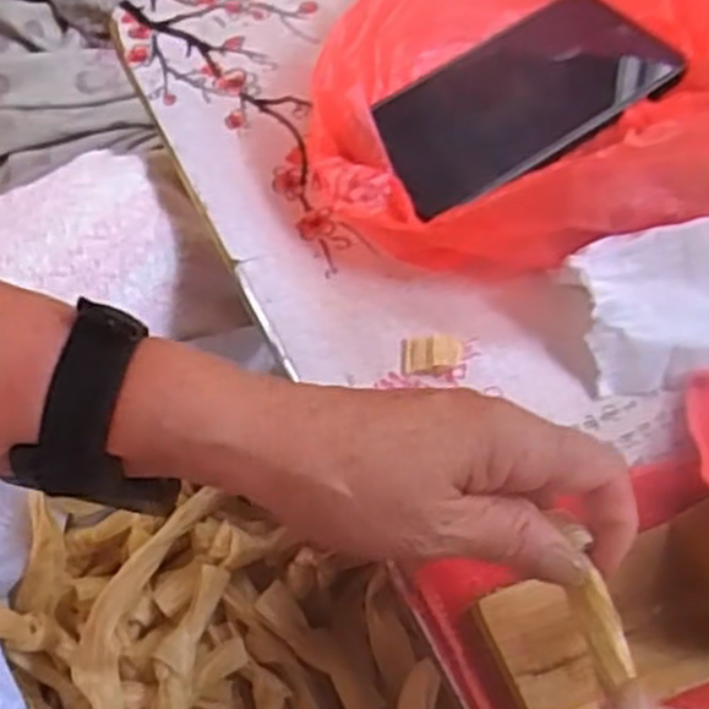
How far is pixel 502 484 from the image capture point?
31.0 cm

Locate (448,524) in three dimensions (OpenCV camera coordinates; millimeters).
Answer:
(30, 55, 296)

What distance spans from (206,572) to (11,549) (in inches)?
3.62

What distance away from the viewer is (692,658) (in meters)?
0.354

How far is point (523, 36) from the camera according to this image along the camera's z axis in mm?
527

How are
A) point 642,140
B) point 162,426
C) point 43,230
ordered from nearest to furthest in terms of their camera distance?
point 162,426
point 642,140
point 43,230

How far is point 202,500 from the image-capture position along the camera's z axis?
44.6 cm

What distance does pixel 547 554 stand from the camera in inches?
12.38

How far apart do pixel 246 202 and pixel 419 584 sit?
202 mm

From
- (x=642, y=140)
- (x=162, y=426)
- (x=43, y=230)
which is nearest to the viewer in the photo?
(x=162, y=426)

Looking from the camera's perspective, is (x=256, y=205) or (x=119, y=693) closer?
(x=119, y=693)

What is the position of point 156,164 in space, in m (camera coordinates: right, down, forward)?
(-0.103, -0.096, 0.486)

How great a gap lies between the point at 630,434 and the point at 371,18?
9.31 inches

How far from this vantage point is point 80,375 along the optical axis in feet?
0.946

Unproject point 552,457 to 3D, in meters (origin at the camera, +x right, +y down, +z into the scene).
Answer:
(0.063, 0.034, 0.305)

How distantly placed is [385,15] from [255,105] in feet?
0.253

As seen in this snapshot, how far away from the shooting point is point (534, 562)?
0.315 metres

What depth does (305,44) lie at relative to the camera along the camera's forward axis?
0.506 metres

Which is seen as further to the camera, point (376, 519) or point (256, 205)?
point (256, 205)

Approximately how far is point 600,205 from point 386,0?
0.162 m

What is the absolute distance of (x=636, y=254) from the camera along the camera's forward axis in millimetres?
423

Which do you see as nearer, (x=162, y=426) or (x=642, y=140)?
(x=162, y=426)

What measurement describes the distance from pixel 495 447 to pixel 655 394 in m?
0.153
